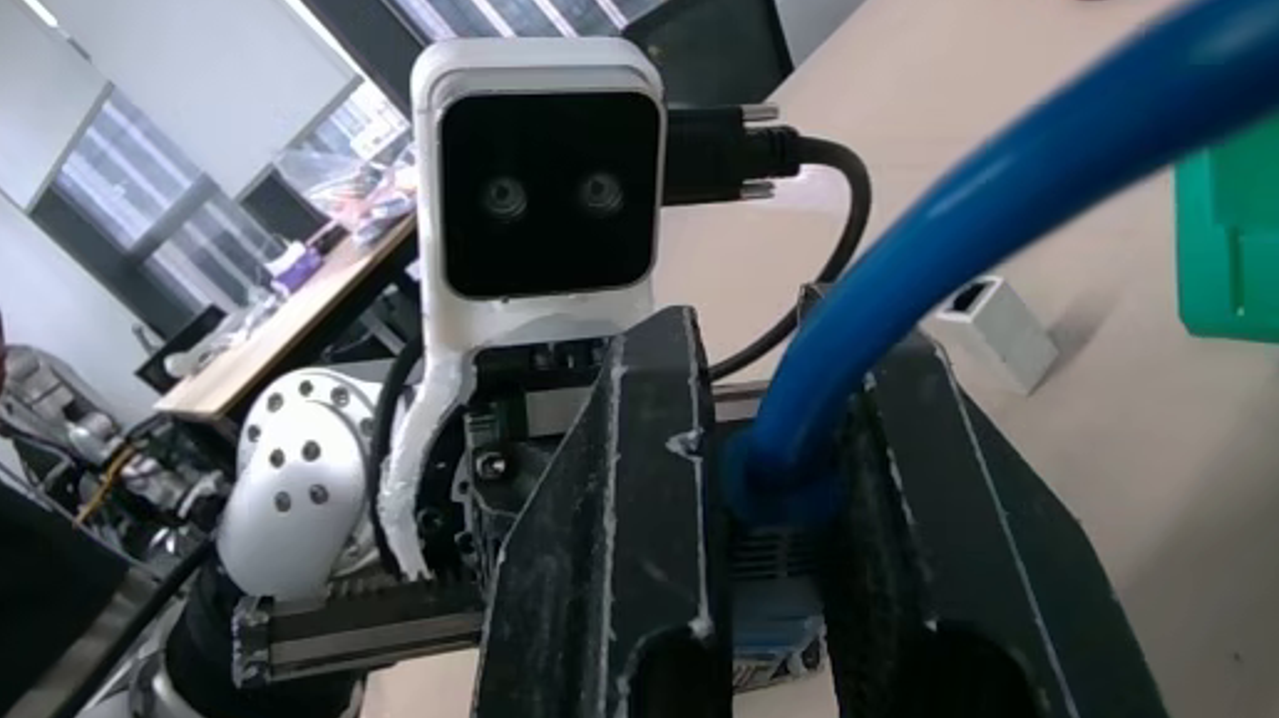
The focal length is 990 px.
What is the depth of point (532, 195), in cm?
18.3
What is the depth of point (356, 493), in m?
0.28
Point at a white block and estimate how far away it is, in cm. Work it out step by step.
Pixel: (984, 316)
Edge pixels: (979, 358), (1022, 303)
Span in pixels = √((1022 - 979)² + (358 - 303)²) = 70 px
True span ≈ 2.1 cm
Distance = focal length × true span / span in pixels = 990 × 2.1 / 70 = 29.7 cm
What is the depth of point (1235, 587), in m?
0.21
